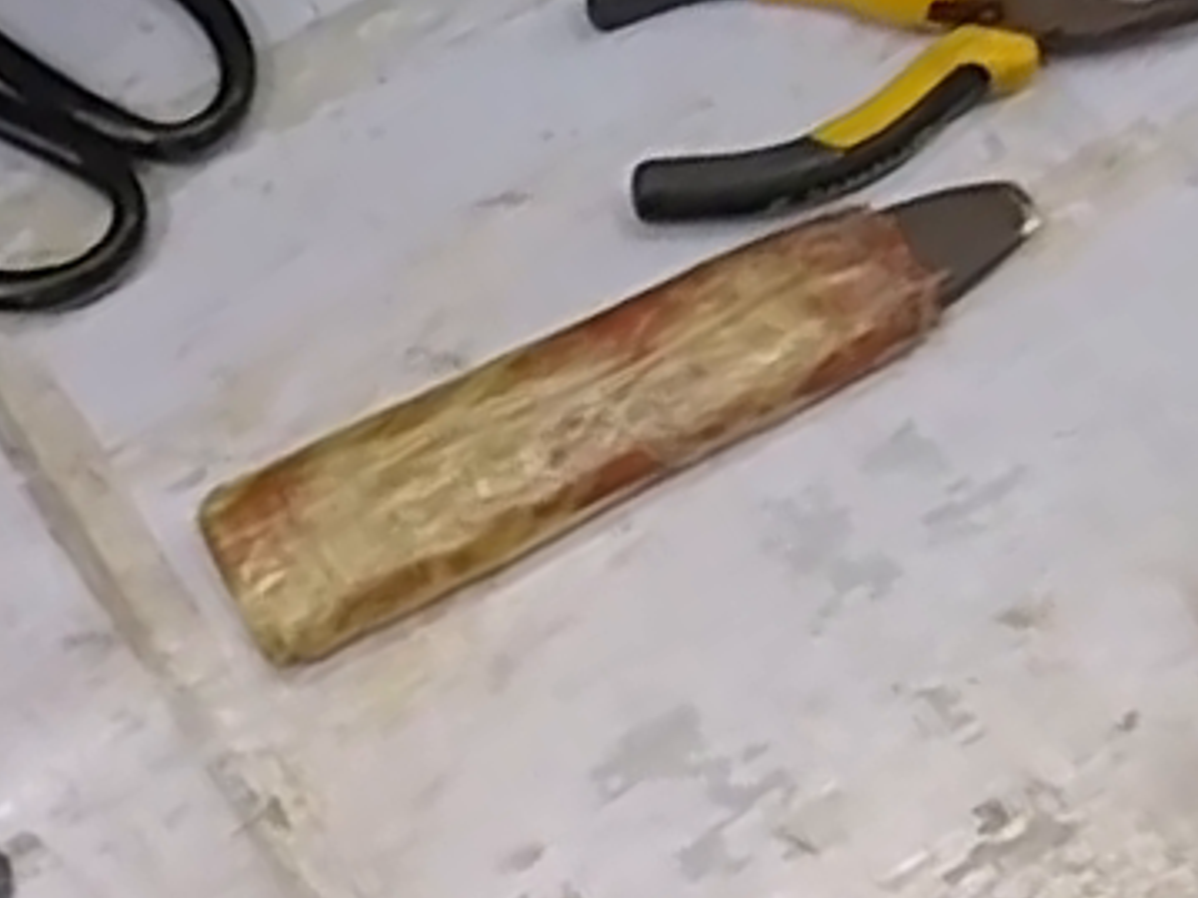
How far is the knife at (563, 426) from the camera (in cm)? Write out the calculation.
Opposite edges: (225, 593), (1029, 201)
Actual span parallel to the image plane ≈ 18.9 cm
Span in pixels = √((1029 - 225)² + (593 - 201)²) = 894 px
Focal length ≈ 1870 px
Distance = focal length × actual span / span in pixels = 1870 × 18.9 / 894 = 39.5 cm
